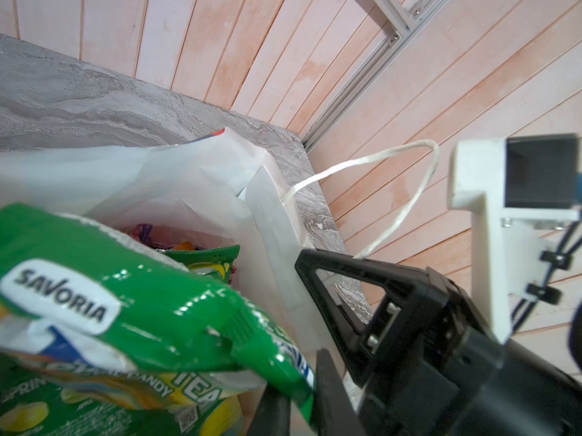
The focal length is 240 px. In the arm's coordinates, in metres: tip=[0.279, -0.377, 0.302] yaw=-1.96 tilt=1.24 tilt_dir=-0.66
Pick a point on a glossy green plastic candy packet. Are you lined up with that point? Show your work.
Glossy green plastic candy packet: pixel (112, 287)
Going straight down, the gripper lands at: (144, 415)
Offset right in the image ~ -0.067 m
Offset up in the image ~ 0.010 m
Image right, in the arm's axes = (cos(yaw), sin(yaw)) = (cos(-1.96), sin(-1.96)) = (-0.379, -0.925)
Image up, in the arm's axes = (-sin(yaw), cos(yaw)) = (0.925, -0.379)
Move = offset right * image right + offset up * image up = -0.067 * (-0.379, -0.925) + 0.010 * (0.925, -0.379) = (0.035, 0.058) m
New position = tip + move = (0.279, -0.377) + (0.035, 0.058) = (0.314, -0.319) m
Distance to move = sqrt(0.035**2 + 0.058**2) = 0.068 m
Lined up (within 0.02 m)? 0.068 >= 0.02, so no
